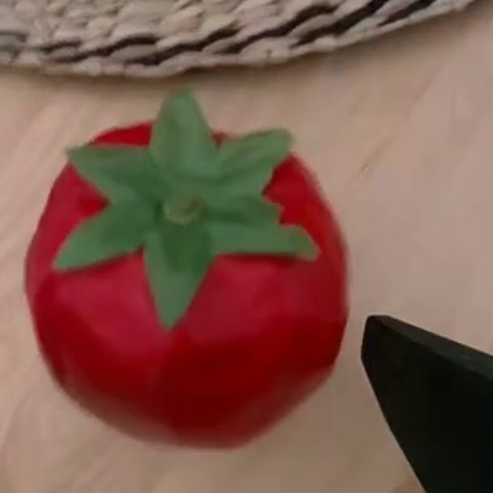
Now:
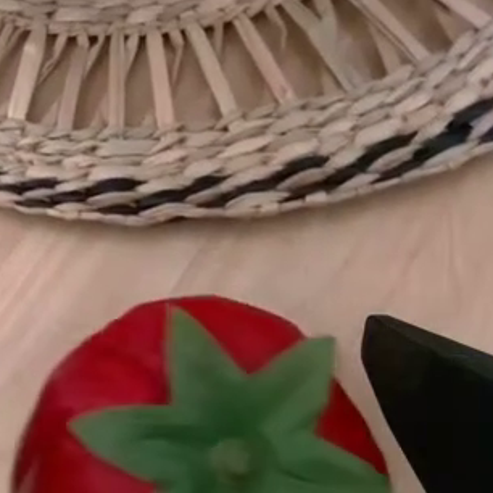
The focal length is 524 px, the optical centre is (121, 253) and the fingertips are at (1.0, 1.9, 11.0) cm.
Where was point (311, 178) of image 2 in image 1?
[321, 23]
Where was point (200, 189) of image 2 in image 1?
[216, 40]
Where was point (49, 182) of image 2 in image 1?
[73, 42]
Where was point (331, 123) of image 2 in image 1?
out of view
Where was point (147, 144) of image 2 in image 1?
[166, 4]
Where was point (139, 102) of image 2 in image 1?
out of view
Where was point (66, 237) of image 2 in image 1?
[90, 96]
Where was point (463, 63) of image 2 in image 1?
out of view
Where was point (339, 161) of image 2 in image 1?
[348, 7]
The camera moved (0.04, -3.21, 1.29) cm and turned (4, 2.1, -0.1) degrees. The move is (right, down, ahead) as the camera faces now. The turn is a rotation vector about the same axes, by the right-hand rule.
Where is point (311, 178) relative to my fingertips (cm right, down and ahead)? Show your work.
In image 1: (321, 23)
Lens distortion: small
With the camera's turn undone = (321, 23) rotated by (-4, -2.1, 0.1) degrees = (295, 68)
Shift in y = 68 - 178 = -110 px
Pixels from centre = 68 - 253 = -185 px
Depth = (focal length * move down - pixels from centre * move ahead) / shift = (524 * (-3.21) - (-185) * 1.29) / (-110) = (-1682.04 - (-238.65)) / (-110) = -1443.39 / (-110) = 13.1 cm
Right of the camera = (x - centre x) * depth / focal length = (311 - 121) * 13.1 / 524 = 4.8 cm
Down from the camera = (y - centre y) * depth / focal length = (178 - 253) * 13.1 / 524 = -1.9 cm
Offset = (right, down, depth) - fingertips = (4.8, -1.9, 13.1) - (1.0, 1.9, 11.0) = (3.8, -3.8, 2.1) cm
Would closing now pinch that exact spot? no
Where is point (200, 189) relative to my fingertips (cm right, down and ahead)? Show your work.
In image 1: (216, 40)
Lens distortion: small
With the camera's turn undone = (216, 40) rotated by (-4, -2.1, 0.1) degrees = (194, 83)
Shift in y = 83 - 189 = -106 px
Pixels from centre = 83 - 253 = -170 px
Depth = (focal length * move down - pixels from centre * move ahead) / shift = (524 * (-3.21) - (-170) * 1.29) / (-106) = (-1682.04 - (-219.3)) / (-106) = -1462.74 / (-106) = 13.8 cm
Right of the camera = (x - centre x) * depth / focal length = (200 - 121) * 13.8 / 524 = 2.1 cm
Down from the camera = (y - centre y) * depth / focal length = (189 - 253) * 13.8 / 524 = -1.7 cm
Offset = (right, down, depth) - fingertips = (2.1, -1.7, 13.8) - (1.0, 1.9, 11.0) = (1.1, -3.6, 2.8) cm
Would closing now pinch that exact spot? no
